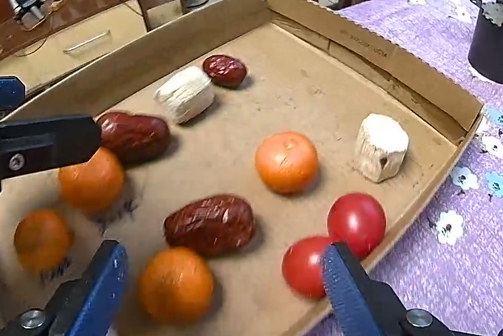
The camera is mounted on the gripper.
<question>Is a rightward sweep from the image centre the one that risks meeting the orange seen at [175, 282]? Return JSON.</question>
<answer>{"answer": "no"}</answer>
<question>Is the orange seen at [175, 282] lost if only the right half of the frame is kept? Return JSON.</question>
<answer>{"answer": "yes"}</answer>
